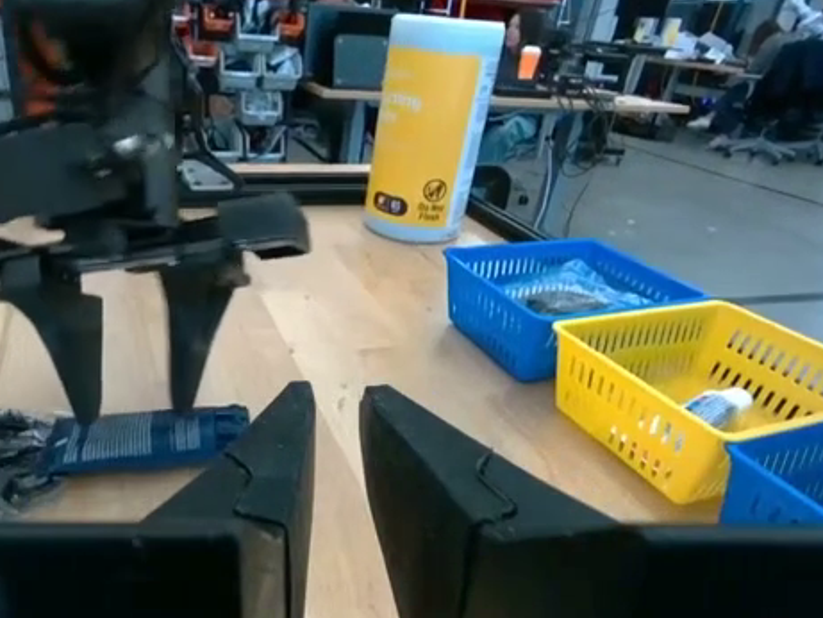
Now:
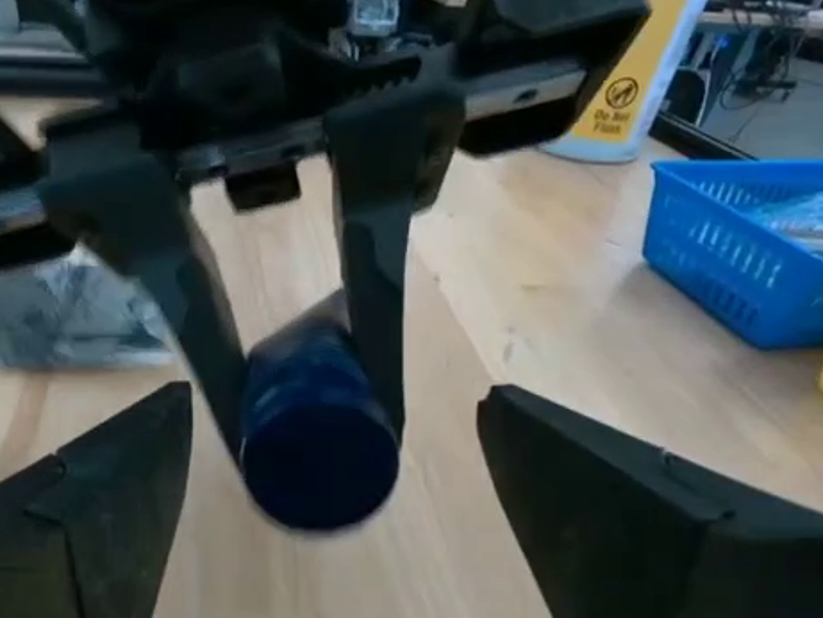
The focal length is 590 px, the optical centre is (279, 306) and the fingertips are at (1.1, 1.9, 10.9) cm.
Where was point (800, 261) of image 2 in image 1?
[528, 319]
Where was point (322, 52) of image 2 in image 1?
[151, 224]
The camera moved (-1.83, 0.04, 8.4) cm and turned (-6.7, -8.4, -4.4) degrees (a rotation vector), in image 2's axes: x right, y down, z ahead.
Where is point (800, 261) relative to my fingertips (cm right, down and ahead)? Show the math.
Match in image 1: (528, 319)
Lens distortion: small
With the camera's turn undone = (528, 319) rotated by (6.7, 8.4, 4.4) degrees = (639, 272)
Disparity in x = 639 − 800 = -161 px
Pixels from centre = 639 − 279 = 360 px
Depth = (focal length × move right − pixels from centre × move ahead) / disparity = (590 × (-1.83) − 360 × 8.4) / (-161) = (-1079.7 − 3024) / (-161) = -4103.7 / (-161) = 25.5 cm
Right of the camera ≈ 22.8 cm
Down from the camera ≈ -2.0 cm
From the fingertips = (right, down, depth) − fingertips = (22.8, -2.0, 25.5) − (1.1, 1.9, 10.9) = (21.7, -3.9, 14.6) cm
Is that point where the fingertips would close? no
